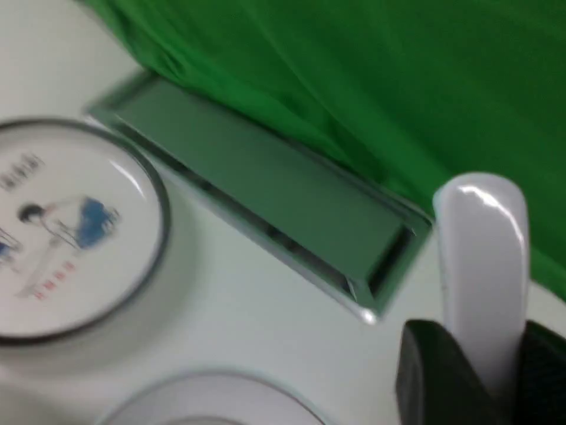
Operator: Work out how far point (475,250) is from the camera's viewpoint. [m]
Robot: Maybe 0.114m.
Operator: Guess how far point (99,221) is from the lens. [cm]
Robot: About 39.9cm.
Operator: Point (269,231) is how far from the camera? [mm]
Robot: Somewhere near 425mm.
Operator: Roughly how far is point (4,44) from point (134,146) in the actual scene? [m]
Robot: The distance is about 0.190m.
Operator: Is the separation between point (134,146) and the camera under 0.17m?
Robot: No
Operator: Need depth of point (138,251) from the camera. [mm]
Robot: 384mm from the camera.
